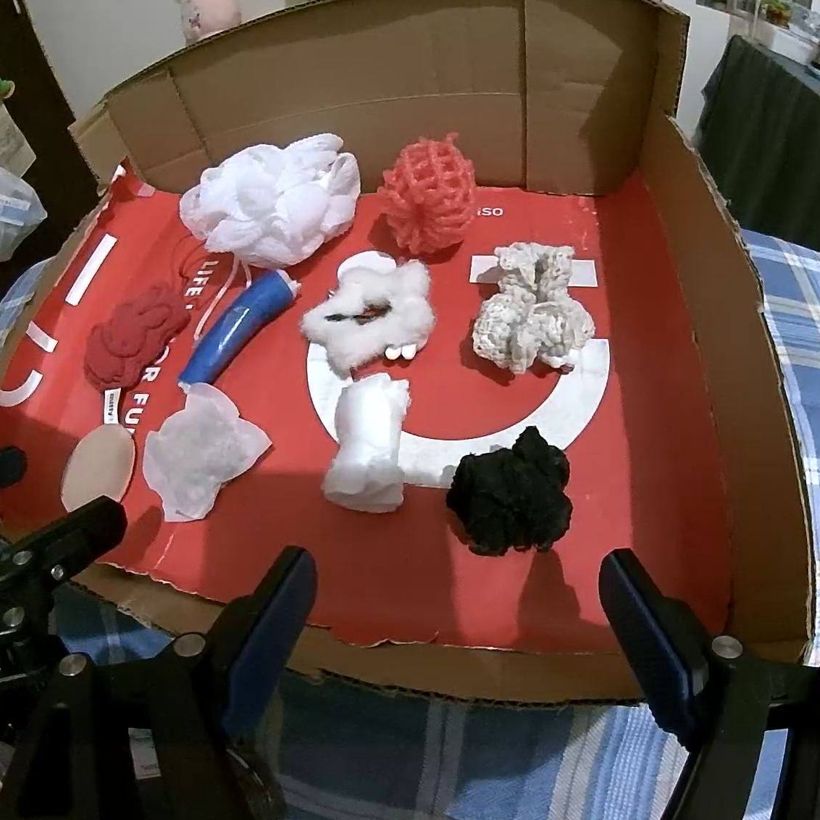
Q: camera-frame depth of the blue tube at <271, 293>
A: about 20.0cm
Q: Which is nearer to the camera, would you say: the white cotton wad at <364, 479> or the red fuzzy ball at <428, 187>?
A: the white cotton wad
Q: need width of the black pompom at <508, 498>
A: about 3.8cm
